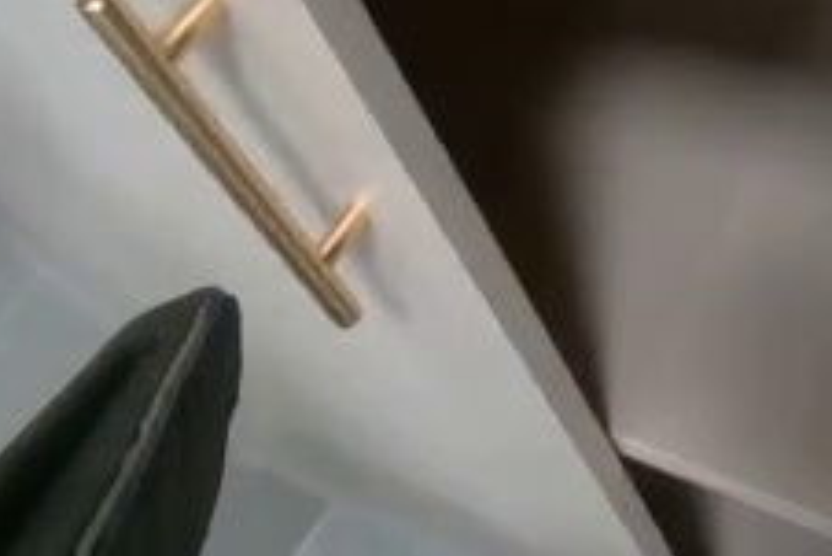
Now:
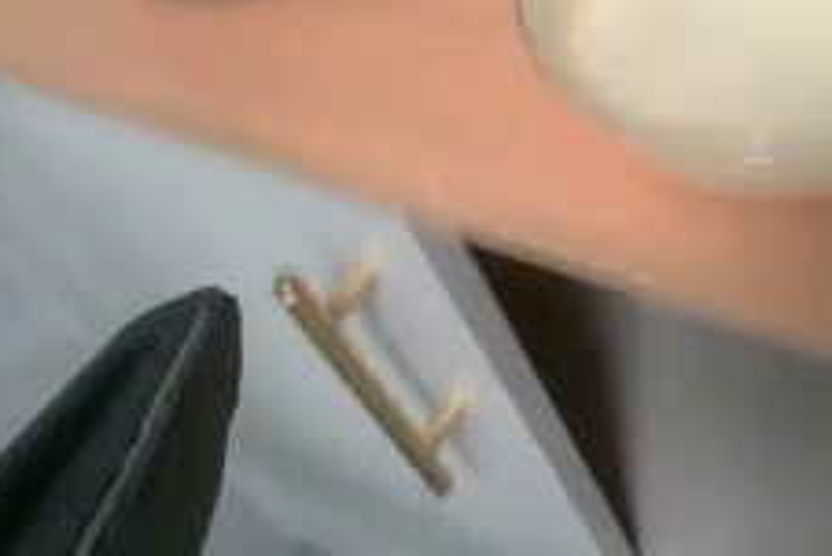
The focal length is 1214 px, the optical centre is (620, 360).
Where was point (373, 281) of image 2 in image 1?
[225, 16]
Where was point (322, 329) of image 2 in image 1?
[154, 74]
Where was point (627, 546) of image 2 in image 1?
[590, 413]
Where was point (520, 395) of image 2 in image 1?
[432, 183]
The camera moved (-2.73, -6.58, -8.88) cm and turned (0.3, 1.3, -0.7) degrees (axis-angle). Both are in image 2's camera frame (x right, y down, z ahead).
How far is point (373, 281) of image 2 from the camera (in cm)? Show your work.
In image 1: (225, 16)
Lens distortion: small
Corrected for the turn = (225, 16) rotated by (-0.3, -1.3, 0.7) degrees = (199, 15)
Parallax in y = 15 - 281 = -266 px
Pixels from centre = 15 - 360 = -345 px
Depth = (focal length * move down - pixels from centre * move ahead) / parallax = (1214 * (-6.58) - (-345) * (-8.88)) / (-266) = (-7988.12 - 3063.6) / (-266) = -11051.72 / (-266) = 41.5 cm
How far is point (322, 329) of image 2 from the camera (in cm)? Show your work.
In image 1: (154, 74)
Lens distortion: small
Corrected for the turn = (154, 74) rotated by (-0.3, -1.3, 0.7) degrees = (126, 72)
Parallax in y = 72 - 329 = -257 px
Pixels from centre = 72 - 360 = -288 px
Depth = (focal length * move down - pixels from centre * move ahead) / parallax = (1214 * (-6.58) - (-288) * (-8.88)) / (-257) = (-7988.12 - 2557.44) / (-257) = -10545.56 / (-257) = 41.0 cm
